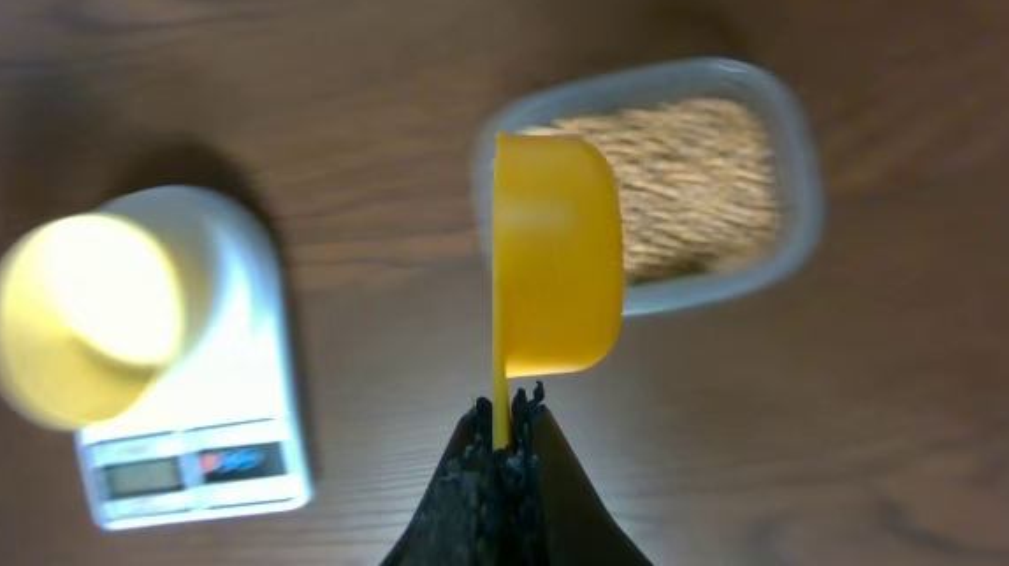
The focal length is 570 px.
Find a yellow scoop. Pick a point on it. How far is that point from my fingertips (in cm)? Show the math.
Where the fingertips would meet: at (487, 456), depth ~ 9.5 cm
Yellow scoop: at (554, 217), depth ~ 12.2 cm
Forward = object depth - fingertip depth = 12.2 - 9.5 = 2.7 cm
Right of the fingertips ~ 1.4 cm
Down from the fingertips ~ -4.1 cm
Distance = sqrt(forward**2 + right**2 + down**2) = sqrt(2.7**2 + 1.4**2 + (-4.1)**2) = 5.1 cm
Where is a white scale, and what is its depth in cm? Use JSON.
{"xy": [195, 457], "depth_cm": 37.4}
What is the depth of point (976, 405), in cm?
31.9
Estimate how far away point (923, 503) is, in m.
0.322
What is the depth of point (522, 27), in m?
0.371
